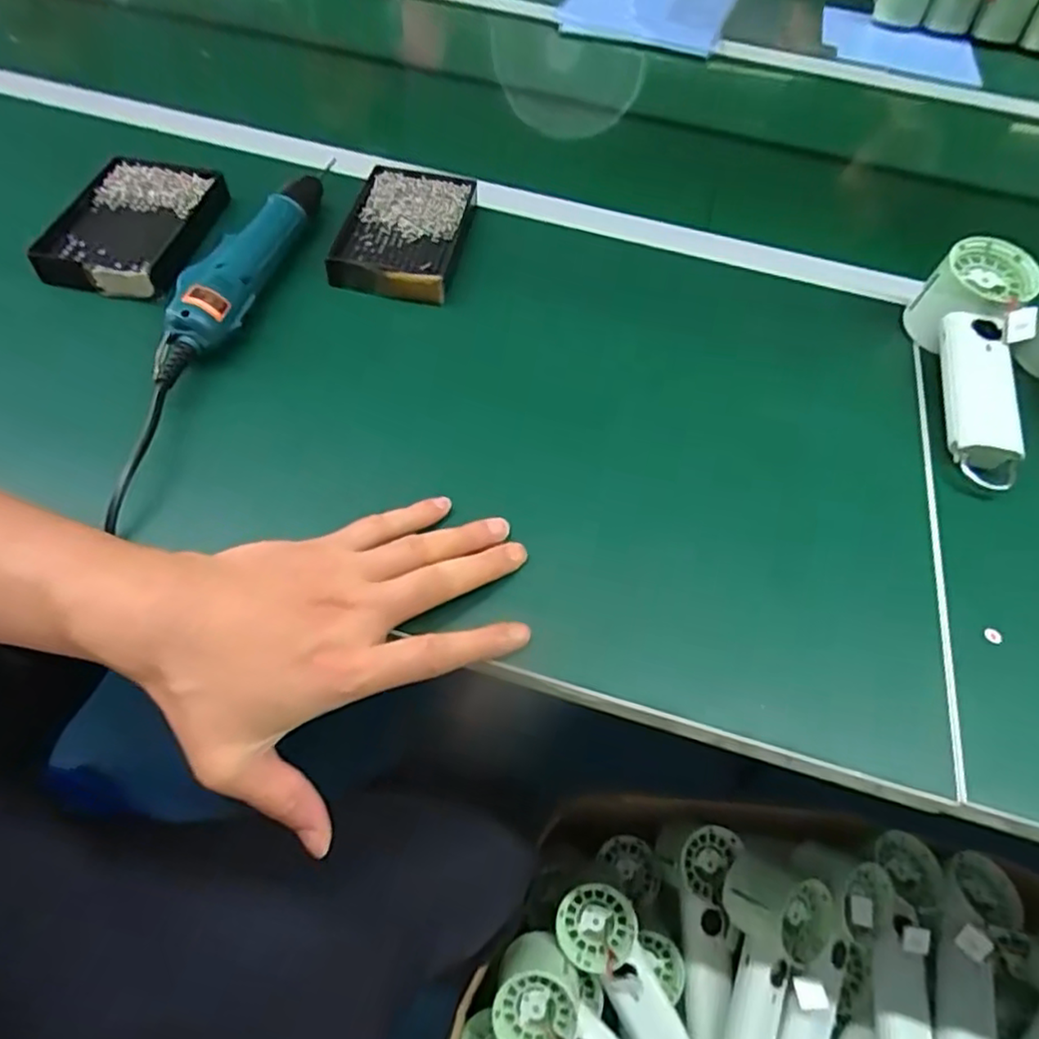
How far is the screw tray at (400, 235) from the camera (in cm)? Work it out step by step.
Endpoints: (342, 224), (460, 248)
Actual size ~ 9.7 cm
Size in pixels = sqrt((460 - 342)**2 + (248 - 224)**2) = 120 px
Focal length ~ 640 px
Depth = focal length * actual size / size in pixels = 640 * 9.7 / 120 = 51.7 cm
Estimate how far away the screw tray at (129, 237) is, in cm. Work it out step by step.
Endpoints: (29, 260), (225, 181)
Actual size ~ 16.3 cm
Size in pixels = sqrt((225 - 29)**2 + (260 - 181)**2) = 211 px
Depth = focal length * actual size / size in pixels = 640 * 16.3 / 211 = 49.4 cm
